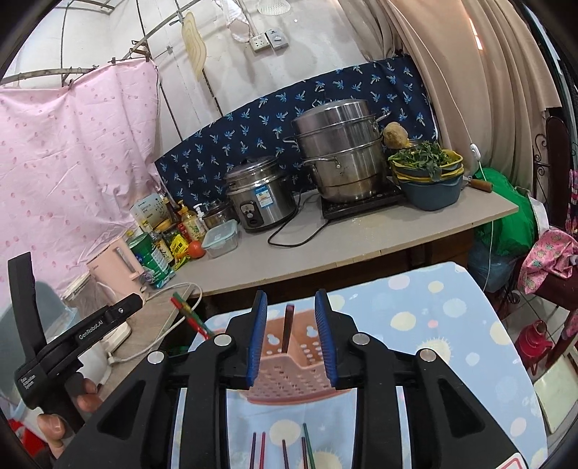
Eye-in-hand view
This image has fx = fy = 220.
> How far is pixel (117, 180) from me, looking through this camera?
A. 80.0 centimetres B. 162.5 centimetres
A. 80.0 centimetres
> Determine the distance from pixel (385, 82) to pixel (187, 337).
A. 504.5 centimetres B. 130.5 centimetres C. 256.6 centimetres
B. 130.5 centimetres
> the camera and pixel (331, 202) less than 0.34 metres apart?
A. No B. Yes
A. No
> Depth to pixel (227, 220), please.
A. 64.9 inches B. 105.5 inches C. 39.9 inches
C. 39.9 inches
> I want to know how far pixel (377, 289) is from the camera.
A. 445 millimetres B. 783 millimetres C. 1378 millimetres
A. 445 millimetres
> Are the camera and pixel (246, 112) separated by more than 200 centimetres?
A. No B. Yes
A. No
